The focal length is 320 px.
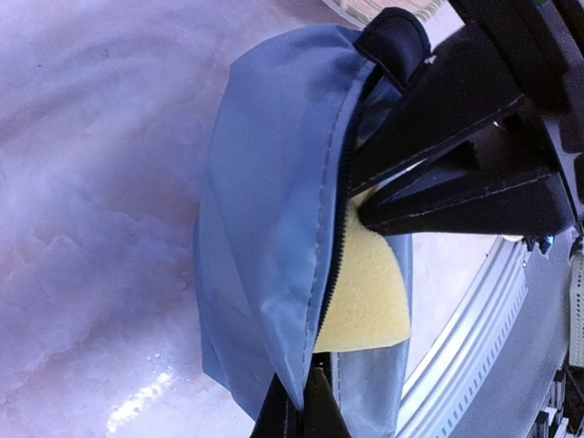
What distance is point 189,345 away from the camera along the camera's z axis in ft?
0.490

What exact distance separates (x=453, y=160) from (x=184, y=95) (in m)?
0.131

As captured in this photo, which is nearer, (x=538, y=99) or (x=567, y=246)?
(x=538, y=99)

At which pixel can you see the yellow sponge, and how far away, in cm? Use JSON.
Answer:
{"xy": [365, 292], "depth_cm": 9.8}

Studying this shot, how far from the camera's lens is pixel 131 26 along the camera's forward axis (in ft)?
0.449

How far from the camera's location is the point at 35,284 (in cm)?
11.3

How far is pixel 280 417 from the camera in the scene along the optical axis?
0.213ft

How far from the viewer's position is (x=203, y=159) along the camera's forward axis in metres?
0.157

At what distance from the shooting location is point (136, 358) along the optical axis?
5.32 inches

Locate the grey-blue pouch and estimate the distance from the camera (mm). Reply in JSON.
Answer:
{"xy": [265, 229], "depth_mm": 74}

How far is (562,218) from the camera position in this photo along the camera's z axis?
2.70 inches

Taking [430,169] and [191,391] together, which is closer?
[430,169]

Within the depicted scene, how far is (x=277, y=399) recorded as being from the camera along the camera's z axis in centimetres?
7.2

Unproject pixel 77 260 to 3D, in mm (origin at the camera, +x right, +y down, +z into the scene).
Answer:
(-99, 19, 125)

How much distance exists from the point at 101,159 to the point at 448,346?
0.303 metres

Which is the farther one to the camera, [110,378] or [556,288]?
[556,288]

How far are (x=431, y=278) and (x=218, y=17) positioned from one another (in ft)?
0.802

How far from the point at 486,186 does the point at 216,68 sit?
148mm

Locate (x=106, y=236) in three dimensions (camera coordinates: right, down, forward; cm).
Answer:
(-8.6, 0.8, 13.2)
